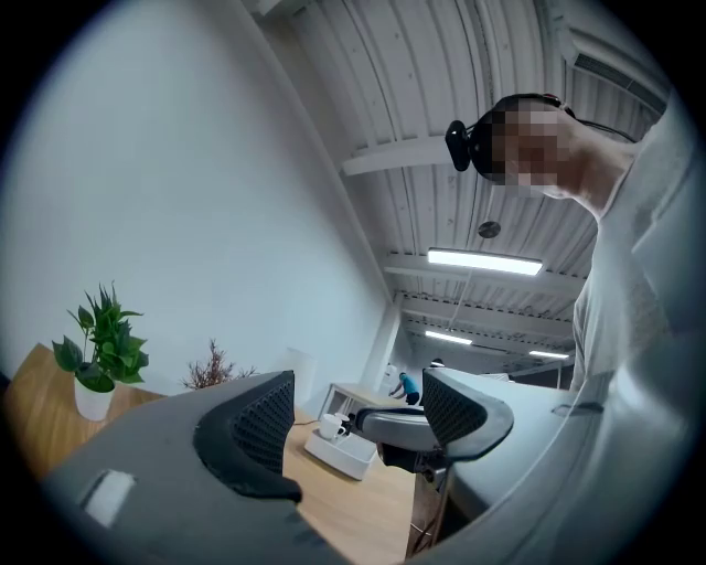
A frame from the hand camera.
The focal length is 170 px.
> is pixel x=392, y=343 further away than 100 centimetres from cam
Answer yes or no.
Yes.
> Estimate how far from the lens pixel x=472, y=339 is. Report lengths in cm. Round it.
376 centimetres, roughly.
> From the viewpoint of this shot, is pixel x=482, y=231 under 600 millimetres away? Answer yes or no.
No.
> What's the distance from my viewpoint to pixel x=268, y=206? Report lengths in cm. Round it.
106 centimetres or so.
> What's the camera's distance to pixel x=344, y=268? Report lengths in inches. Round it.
Looks like 78 inches.
